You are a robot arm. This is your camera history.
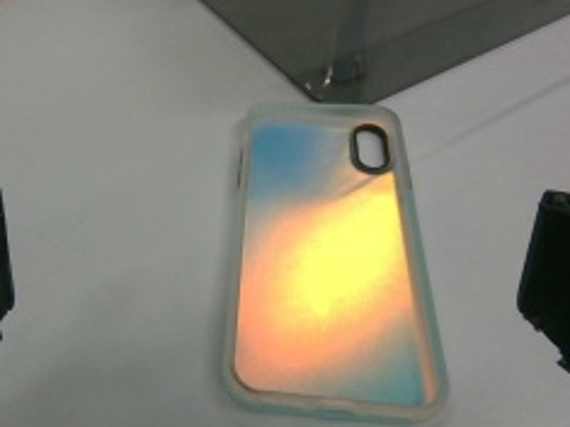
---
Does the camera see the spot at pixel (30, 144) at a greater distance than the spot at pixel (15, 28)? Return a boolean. false
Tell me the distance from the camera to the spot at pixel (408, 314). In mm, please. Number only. 208
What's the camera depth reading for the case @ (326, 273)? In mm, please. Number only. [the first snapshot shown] 215
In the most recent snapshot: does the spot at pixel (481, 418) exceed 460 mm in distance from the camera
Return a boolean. false
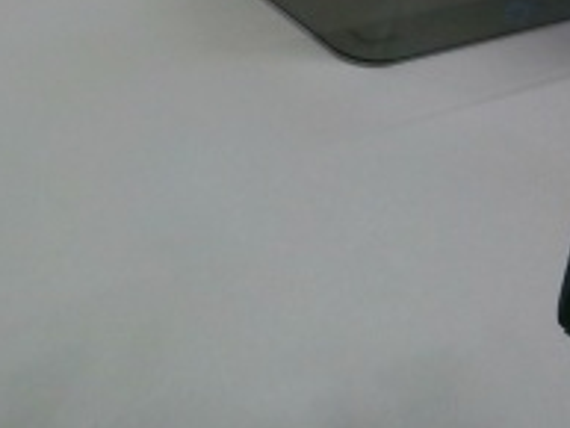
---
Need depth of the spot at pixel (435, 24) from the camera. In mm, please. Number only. 311
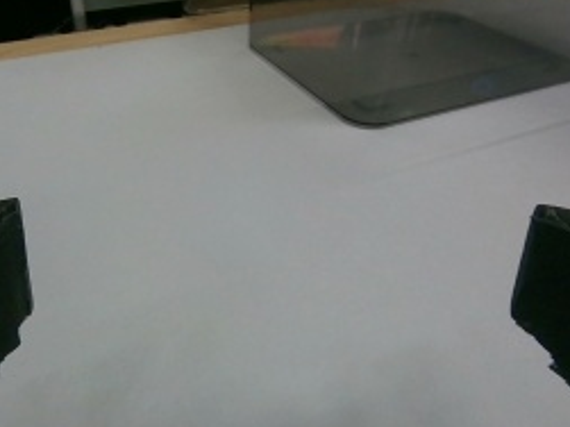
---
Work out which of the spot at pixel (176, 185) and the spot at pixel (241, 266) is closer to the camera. spot at pixel (241, 266)
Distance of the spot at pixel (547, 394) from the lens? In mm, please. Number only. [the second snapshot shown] 189
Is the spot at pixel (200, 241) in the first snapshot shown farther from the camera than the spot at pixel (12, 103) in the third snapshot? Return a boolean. false
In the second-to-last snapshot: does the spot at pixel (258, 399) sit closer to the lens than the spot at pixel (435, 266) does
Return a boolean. true
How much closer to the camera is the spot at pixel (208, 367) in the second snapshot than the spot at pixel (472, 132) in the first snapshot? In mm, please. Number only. 95
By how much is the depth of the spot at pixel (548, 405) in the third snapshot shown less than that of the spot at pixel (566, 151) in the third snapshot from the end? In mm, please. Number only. 94
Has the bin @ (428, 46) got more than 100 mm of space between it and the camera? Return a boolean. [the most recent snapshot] true
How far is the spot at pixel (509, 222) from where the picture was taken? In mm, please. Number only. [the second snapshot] 239
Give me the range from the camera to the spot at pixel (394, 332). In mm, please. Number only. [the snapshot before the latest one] 197
